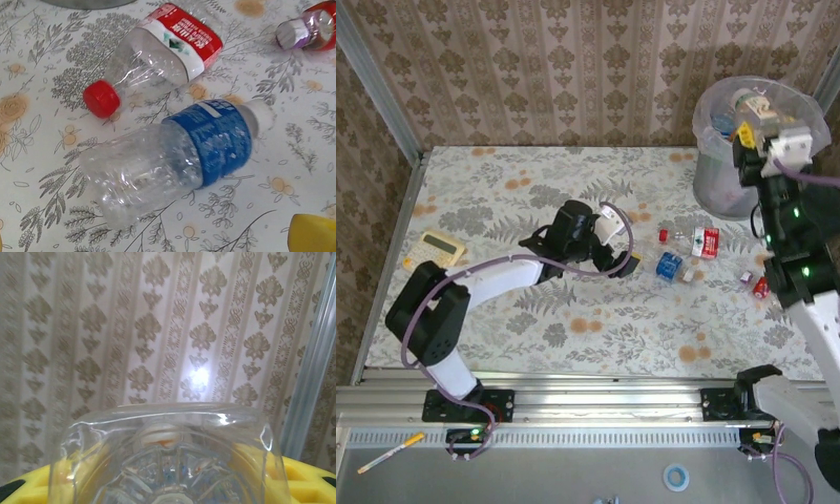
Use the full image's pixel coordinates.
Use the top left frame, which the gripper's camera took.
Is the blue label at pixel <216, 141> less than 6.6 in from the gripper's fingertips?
yes

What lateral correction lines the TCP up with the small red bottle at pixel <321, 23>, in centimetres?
right: 20.1 cm

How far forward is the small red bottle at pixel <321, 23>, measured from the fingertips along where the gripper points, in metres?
0.260 m

